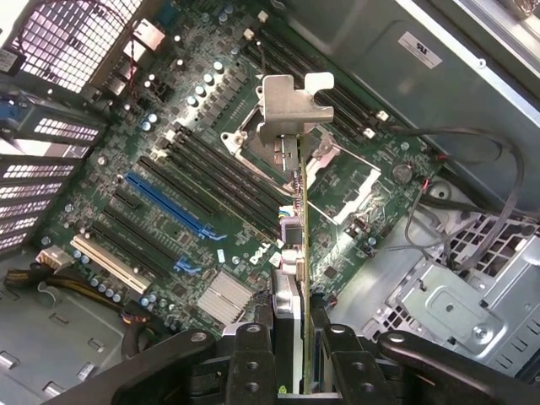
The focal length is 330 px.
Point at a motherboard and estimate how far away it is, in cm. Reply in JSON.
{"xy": [173, 208], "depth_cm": 32.9}
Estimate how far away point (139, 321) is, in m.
0.296
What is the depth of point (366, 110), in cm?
32.2
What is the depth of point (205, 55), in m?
0.316
